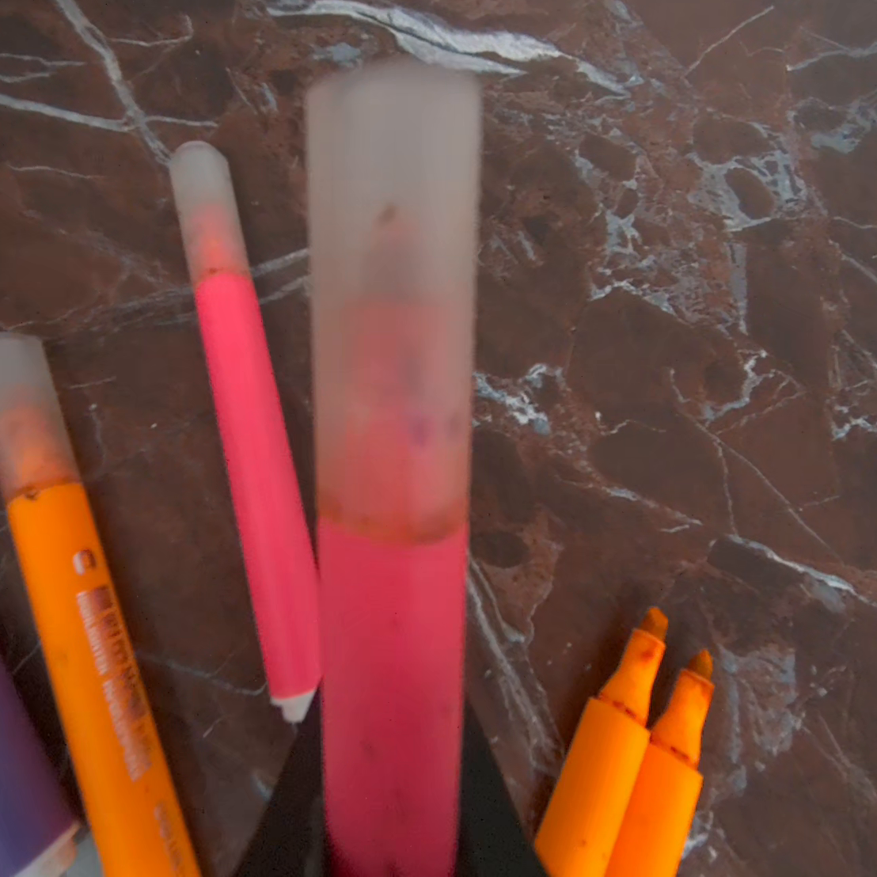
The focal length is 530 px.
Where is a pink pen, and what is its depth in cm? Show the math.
Location: (250, 419)
Edges: (221, 436), (283, 424)
Apparent span = sqrt((283 - 221)**2 + (436 - 424)**2) = 63 px
True span ~ 1.5 cm
Depth = focal length * true span / apparent span = 530 * 1.5 / 63 = 12.6 cm
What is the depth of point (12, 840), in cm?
10.0
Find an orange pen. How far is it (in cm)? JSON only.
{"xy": [129, 795], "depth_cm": 6.8}
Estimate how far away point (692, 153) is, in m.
0.19
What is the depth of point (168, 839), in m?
0.08
